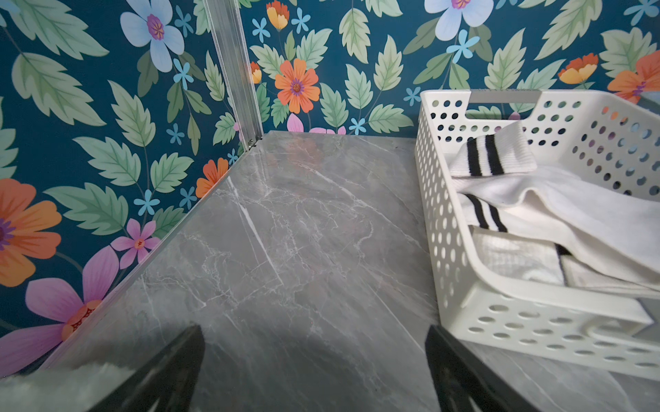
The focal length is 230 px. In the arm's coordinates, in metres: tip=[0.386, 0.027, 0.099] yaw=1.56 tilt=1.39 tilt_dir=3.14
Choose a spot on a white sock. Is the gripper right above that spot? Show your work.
White sock: at (491, 155)
Where the gripper would land: (326, 406)
Gap right in the picture ~ 0.191 m
Gap up in the picture ~ 0.188 m
Picture right, in the arm's axes = (cos(yaw), sin(yaw)) = (cos(1.56), sin(1.56)) = (0.011, 1.000)
Picture up, in the arm's axes = (-sin(yaw), cos(yaw)) = (-1.000, 0.011)
Move = gap right * picture right + gap up * picture up = 0.191 * (0.011, 1.000) + 0.188 * (-1.000, 0.011) = (-0.186, 0.193) m
New position = tip + move = (0.386, 0.027) + (-0.186, 0.193) = (0.200, 0.220) m
Length of the move = sqrt((-0.186)**2 + 0.193**2) = 0.268 m
Lined up (within 0.02 m)? 0.268 >= 0.02, so no
